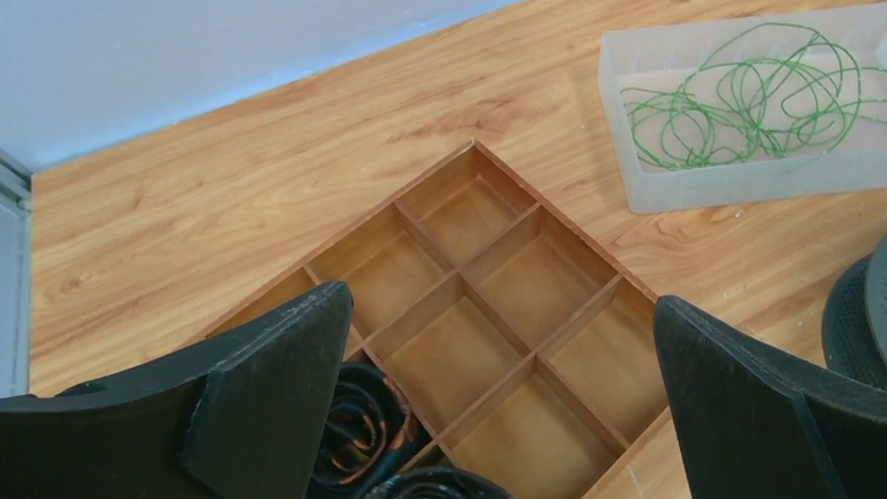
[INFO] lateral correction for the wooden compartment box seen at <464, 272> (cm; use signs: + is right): -3
